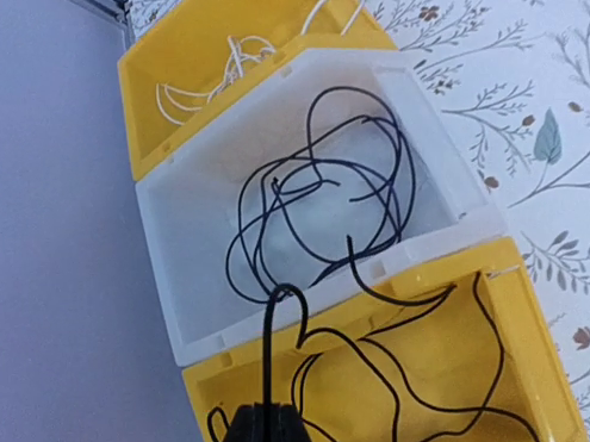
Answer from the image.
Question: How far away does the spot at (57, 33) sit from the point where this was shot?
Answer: The spot at (57, 33) sits about 0.397 meters away.

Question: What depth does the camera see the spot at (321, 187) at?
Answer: 0.261 meters.

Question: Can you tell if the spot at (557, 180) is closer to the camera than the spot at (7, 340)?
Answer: Yes.

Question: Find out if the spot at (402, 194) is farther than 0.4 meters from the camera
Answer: No.

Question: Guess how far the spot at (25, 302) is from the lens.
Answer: Depth: 0.254 meters.

